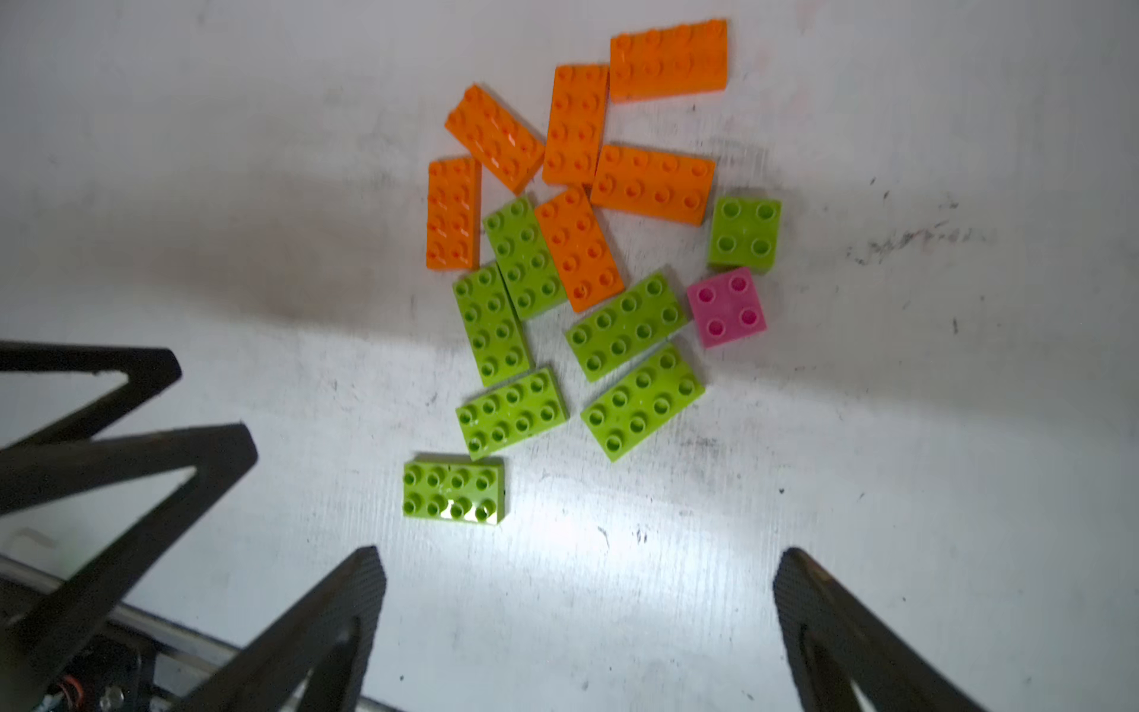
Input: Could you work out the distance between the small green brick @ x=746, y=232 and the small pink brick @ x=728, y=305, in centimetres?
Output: It comes to 3.7 cm.
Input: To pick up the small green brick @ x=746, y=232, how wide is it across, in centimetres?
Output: It measures about 3.3 cm.
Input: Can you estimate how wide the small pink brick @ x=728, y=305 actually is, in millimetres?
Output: I'd put it at 33 mm.
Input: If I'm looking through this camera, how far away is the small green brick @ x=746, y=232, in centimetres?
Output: Roughly 20.8 cm.
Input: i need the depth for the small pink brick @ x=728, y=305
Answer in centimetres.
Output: I'd say 20.7 cm.
